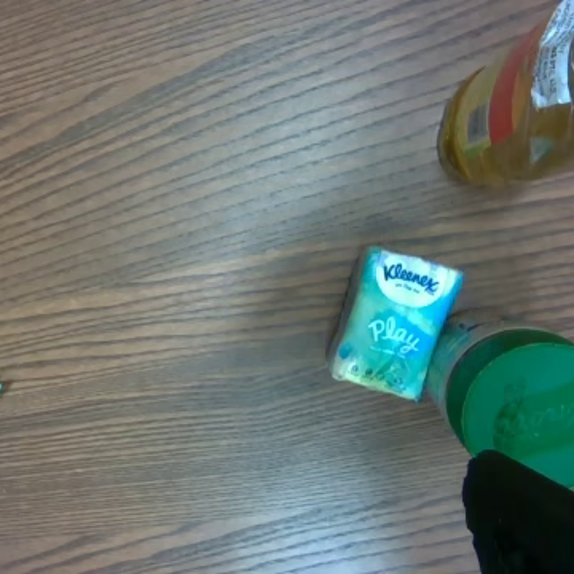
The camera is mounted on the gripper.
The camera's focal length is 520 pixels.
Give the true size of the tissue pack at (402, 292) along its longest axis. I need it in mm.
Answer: About 73 millimeters
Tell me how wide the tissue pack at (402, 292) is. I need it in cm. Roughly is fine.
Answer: About 5 centimeters
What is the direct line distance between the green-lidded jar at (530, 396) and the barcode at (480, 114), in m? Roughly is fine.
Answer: About 0.12 meters
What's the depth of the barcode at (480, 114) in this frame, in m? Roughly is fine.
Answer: About 0.22 meters
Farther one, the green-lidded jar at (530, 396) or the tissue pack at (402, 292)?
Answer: The tissue pack
